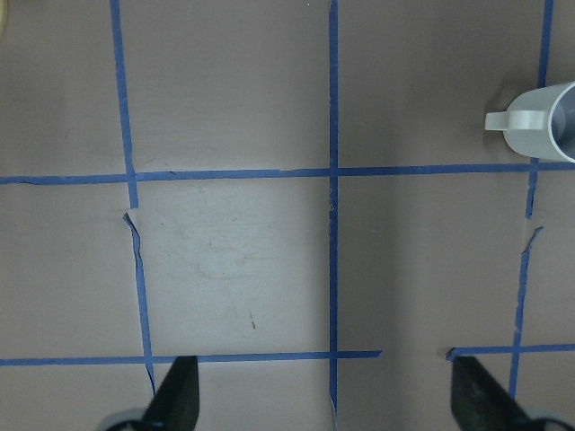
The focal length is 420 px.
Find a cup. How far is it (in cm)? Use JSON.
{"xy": [544, 121], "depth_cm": 39.9}
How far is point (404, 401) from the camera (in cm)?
56.3
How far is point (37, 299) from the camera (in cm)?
52.6
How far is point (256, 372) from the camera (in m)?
0.551
